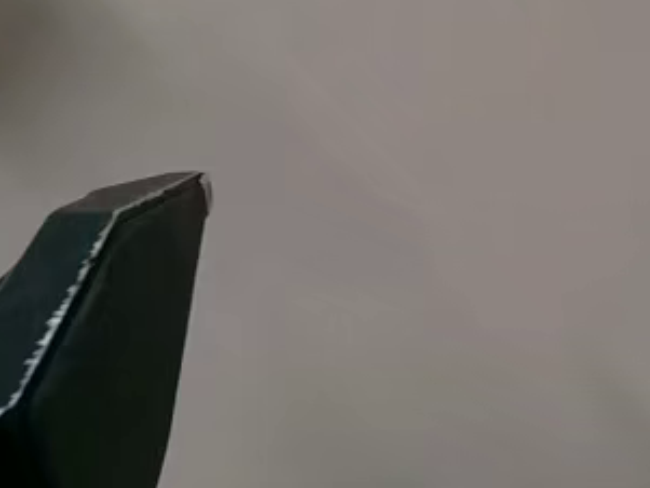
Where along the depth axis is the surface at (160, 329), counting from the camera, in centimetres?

8.6

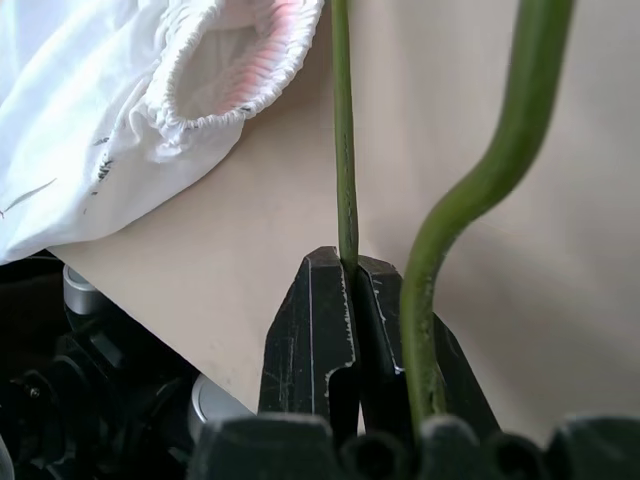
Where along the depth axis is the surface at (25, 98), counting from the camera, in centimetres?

21.1

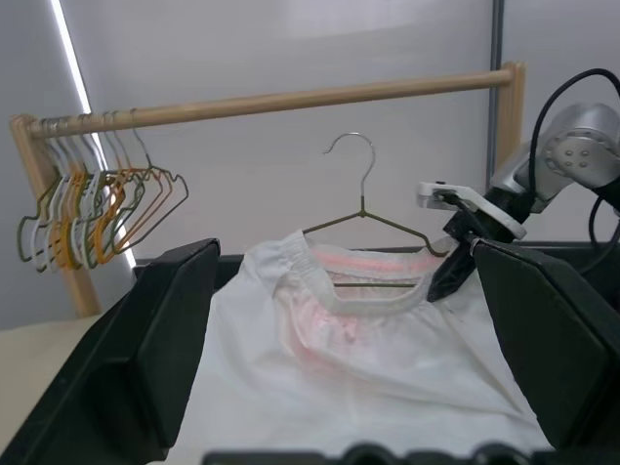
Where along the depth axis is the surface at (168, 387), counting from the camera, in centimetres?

7.0

